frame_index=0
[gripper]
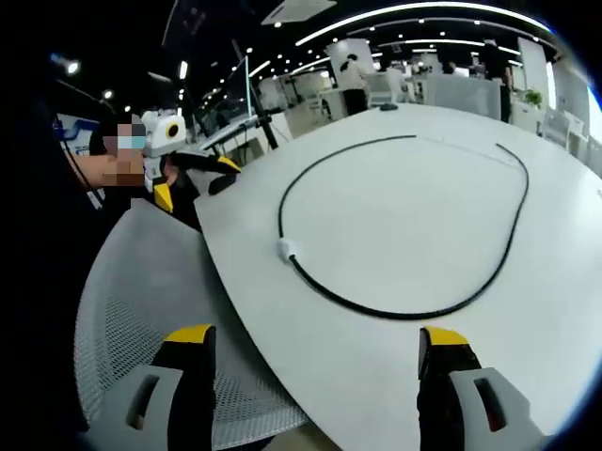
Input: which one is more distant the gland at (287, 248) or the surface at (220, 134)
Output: surface at (220, 134)
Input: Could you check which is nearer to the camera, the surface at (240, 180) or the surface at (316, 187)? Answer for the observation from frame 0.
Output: surface at (316, 187)
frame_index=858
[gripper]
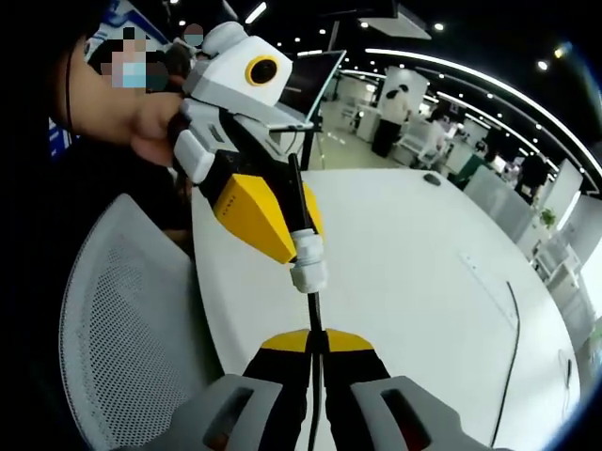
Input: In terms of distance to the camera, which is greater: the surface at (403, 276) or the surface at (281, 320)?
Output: surface at (403, 276)
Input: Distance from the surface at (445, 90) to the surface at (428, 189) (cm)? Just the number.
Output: 575
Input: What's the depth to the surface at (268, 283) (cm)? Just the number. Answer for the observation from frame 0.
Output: 24
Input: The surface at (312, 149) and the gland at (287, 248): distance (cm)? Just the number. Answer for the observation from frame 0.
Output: 40
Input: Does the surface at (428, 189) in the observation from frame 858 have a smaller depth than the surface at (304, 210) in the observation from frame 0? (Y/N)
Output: N
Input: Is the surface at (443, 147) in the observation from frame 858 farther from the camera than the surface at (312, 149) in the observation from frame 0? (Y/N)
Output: Y
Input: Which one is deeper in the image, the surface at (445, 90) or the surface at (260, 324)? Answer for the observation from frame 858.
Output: surface at (445, 90)
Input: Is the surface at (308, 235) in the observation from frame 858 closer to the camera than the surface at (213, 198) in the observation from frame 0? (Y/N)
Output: Y
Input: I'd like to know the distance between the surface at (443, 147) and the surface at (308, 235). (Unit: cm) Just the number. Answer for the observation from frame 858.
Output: 362
